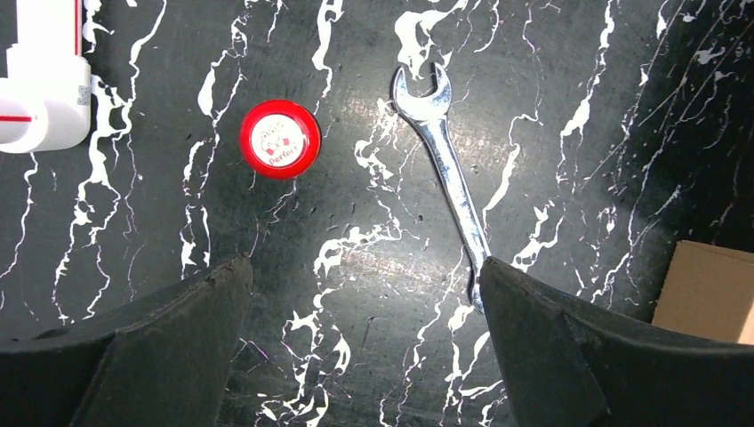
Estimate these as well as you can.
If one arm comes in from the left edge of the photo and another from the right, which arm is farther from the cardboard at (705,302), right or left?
Left.
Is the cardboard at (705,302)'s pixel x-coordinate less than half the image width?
No.
